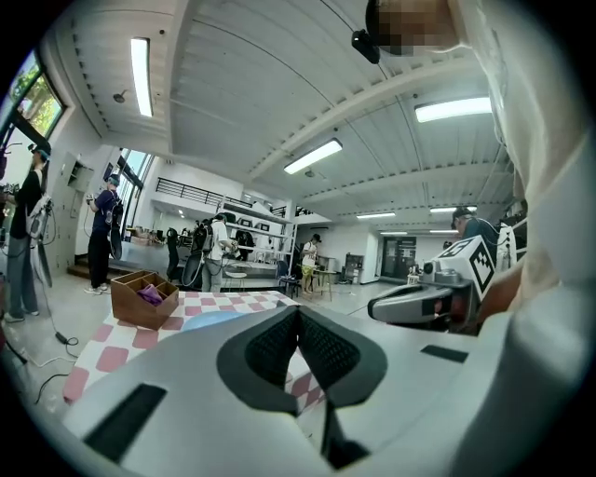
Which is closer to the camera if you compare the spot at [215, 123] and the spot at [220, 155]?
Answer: spot at [215, 123]
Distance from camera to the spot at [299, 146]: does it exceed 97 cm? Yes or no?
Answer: yes
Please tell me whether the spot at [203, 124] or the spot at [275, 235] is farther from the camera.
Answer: spot at [275, 235]
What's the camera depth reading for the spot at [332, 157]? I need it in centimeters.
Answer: 242
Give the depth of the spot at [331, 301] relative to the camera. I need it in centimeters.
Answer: 311
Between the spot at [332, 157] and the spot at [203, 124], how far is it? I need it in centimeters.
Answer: 237
